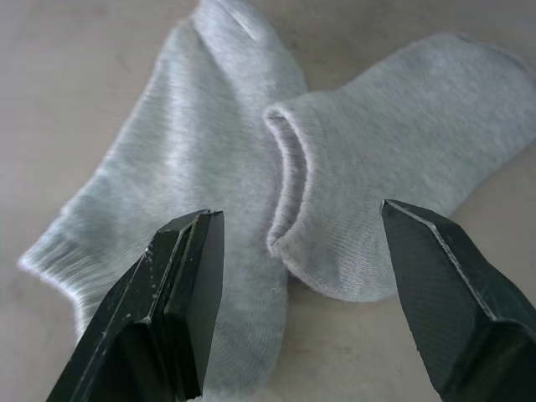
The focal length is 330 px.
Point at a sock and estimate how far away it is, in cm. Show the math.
Position in the image: (420, 129)
Opposite edges: (323, 92), (453, 210)
Apparent size = √((453 - 323)² + (210 - 92)²) = 176 px
True size ≈ 8.2 cm
Distance from the camera = focal length × true size / apparent size = 330 × 8.2 / 176 = 15.4 cm
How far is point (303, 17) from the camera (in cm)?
18.6
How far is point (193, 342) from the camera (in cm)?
6.2
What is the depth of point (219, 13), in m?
0.173
